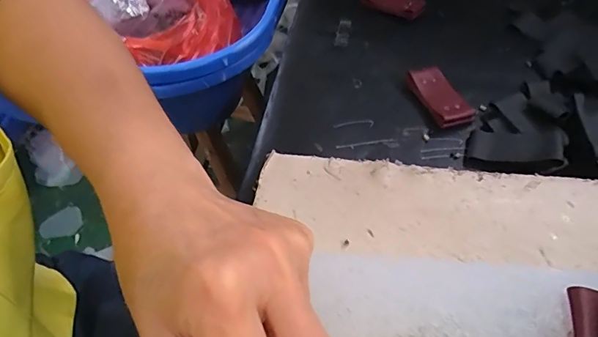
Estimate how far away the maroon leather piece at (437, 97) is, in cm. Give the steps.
Endpoints: (412, 70), (462, 124)
True size: about 6.0 cm
Size in pixels = sqrt((462 - 412)^2 + (124 - 70)^2) = 74 px
Focal length: about 430 px
Distance = focal length * true size / size in pixels = 430 * 6.0 / 74 = 34.9 cm
